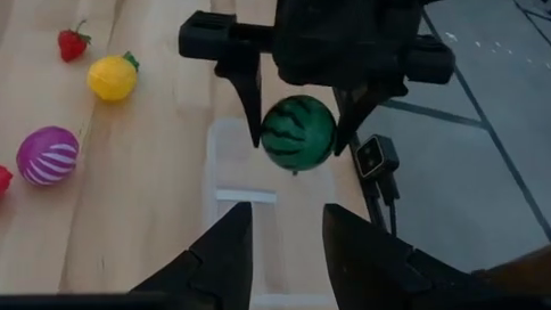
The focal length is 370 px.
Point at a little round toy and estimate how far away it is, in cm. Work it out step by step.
Pixel: (299, 123)
Opposite edges: (264, 150), (332, 116)
Size in the image = sqrt((332 - 264)^2 + (150 - 116)^2) = 76 px
Real size: about 5.8 cm
Depth = focal length * real size / size in the image = 370 * 5.8 / 76 = 28.2 cm
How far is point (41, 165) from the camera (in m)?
0.320
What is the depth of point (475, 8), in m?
3.511
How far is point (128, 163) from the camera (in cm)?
39.1
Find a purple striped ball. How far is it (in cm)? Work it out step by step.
Pixel: (49, 147)
Opposite edges: (25, 179), (71, 133)
Size in the image = sqrt((71 - 25)^2 + (179 - 133)^2) = 65 px
Real size: about 5.6 cm
Depth = focal length * real size / size in the image = 370 * 5.6 / 65 = 31.9 cm
